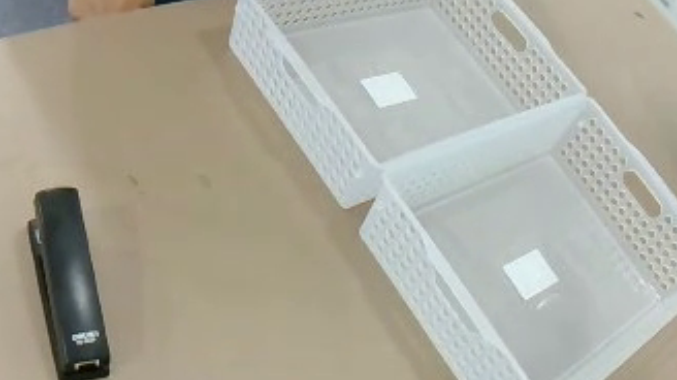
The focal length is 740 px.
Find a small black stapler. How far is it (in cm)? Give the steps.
Position in the image: (60, 248)
Endpoints: (48, 191), (85, 378)
Size in pixels = √((85 - 48)² + (378 - 191)²) = 191 px
Physical size ≈ 11.7 cm
Depth = focal length · physical size / size in pixels = 740 · 11.7 / 191 = 45.3 cm
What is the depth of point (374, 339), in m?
0.543
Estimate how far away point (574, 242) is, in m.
0.683
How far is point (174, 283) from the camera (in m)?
0.502
